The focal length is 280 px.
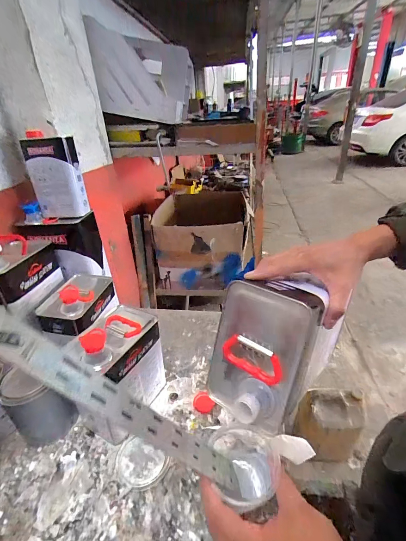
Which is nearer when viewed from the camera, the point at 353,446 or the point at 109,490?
the point at 109,490

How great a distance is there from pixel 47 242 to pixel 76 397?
572mm

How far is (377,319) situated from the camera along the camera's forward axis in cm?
175.9

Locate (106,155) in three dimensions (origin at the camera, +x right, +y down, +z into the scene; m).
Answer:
(-0.310, -0.369, 0.898)

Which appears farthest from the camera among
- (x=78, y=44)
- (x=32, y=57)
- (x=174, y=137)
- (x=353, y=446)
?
(x=353, y=446)

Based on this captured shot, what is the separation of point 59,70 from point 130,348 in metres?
0.669

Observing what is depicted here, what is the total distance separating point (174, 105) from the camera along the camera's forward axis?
3.169ft

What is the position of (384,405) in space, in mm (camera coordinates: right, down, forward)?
(905, 674, 1395)

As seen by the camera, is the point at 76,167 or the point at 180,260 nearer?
the point at 76,167

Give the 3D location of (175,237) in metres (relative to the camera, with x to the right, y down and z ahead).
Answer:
(-0.104, -0.124, 1.053)

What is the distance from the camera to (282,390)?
1.026 ft

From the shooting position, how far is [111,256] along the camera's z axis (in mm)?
1067

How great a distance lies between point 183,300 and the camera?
1.365 m

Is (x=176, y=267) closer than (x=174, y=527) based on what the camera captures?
No

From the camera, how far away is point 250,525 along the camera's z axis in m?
0.248

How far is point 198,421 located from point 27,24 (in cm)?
85.8

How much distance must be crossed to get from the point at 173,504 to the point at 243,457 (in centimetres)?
13.7

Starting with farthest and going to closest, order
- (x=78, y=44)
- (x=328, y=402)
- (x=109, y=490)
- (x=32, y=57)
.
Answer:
(x=328, y=402), (x=78, y=44), (x=32, y=57), (x=109, y=490)

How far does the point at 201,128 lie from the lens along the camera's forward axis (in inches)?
38.26

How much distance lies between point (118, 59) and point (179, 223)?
0.720 meters

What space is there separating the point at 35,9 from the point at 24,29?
68 mm

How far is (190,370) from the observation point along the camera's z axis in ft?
2.215

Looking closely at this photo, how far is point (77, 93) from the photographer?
29.29 inches
